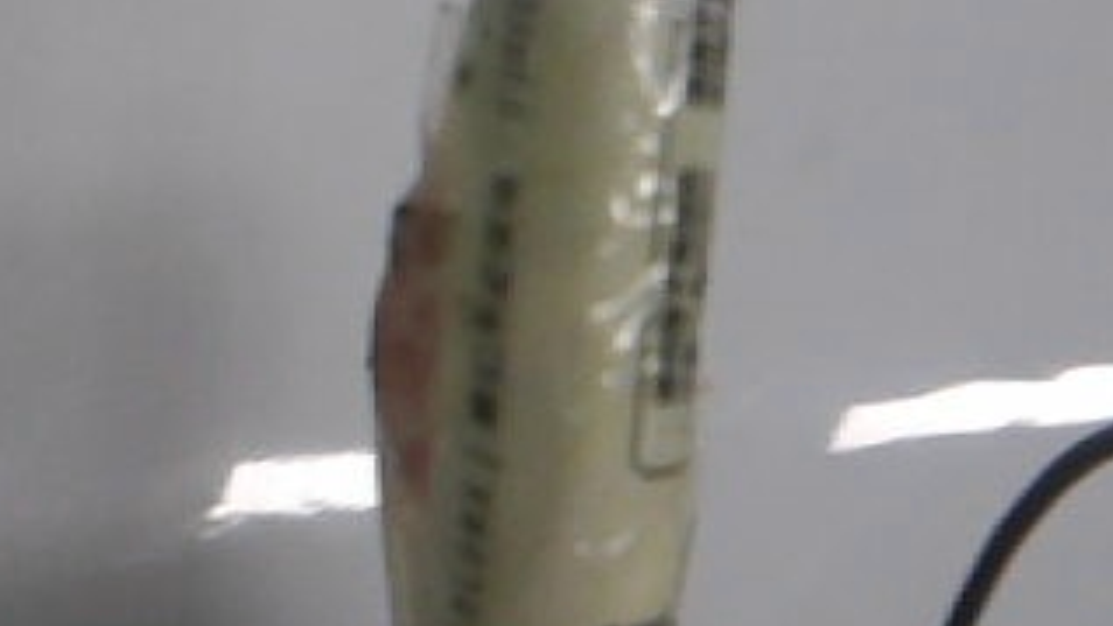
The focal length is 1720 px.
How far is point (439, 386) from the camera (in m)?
0.095
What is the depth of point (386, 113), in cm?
17.8
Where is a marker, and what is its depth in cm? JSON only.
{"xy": [554, 229], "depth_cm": 8.9}
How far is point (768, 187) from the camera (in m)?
0.196
